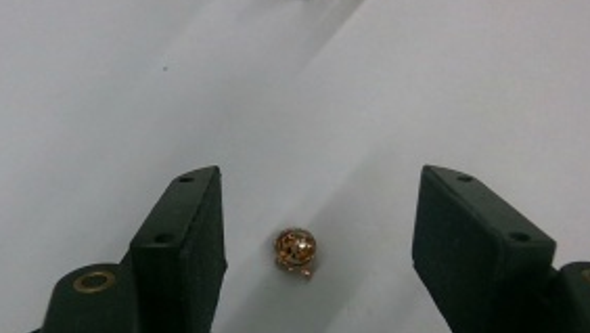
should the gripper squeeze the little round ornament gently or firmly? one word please gently
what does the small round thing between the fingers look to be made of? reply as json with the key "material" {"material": "metal"}
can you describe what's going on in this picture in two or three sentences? a small, shiny gold or copper-coloured ball with an openwork pattern sits on a plain white surface. two black gripper fingers are on either side of it, open and not touching it. there's also a tiny greenish speck further back and soft shadows across the surface.
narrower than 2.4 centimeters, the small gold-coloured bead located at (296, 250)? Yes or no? yes
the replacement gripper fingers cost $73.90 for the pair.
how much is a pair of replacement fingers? a pair costs $73.90.
